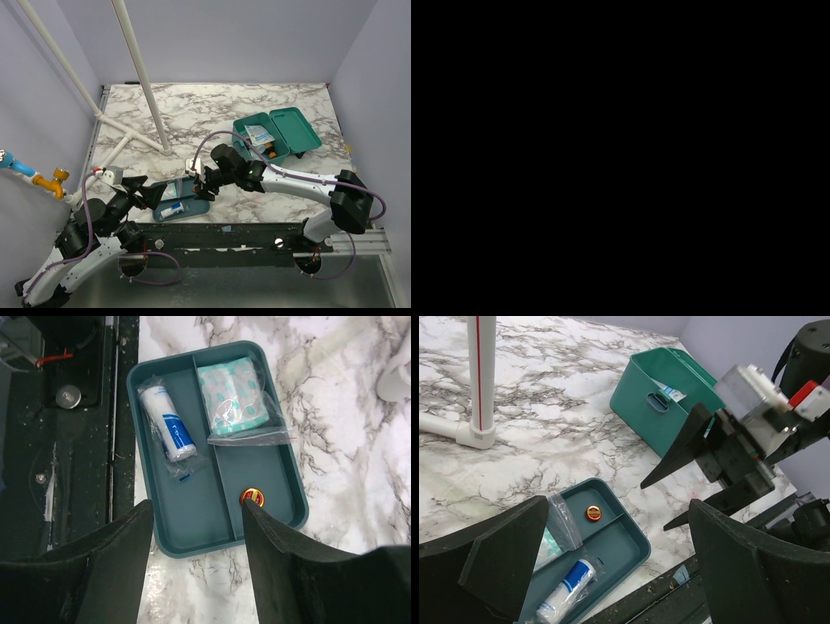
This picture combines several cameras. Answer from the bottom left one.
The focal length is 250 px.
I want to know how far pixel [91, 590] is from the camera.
About 6.8 centimetres
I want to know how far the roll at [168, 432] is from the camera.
About 26.3 centimetres
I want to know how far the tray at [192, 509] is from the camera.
About 28.0 centimetres
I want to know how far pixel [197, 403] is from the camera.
About 29.9 centimetres
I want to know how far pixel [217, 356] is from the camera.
About 29.3 centimetres
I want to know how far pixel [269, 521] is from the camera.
About 10.5 centimetres
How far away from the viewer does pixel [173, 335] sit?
About 31.5 centimetres
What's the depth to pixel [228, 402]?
About 28.9 centimetres
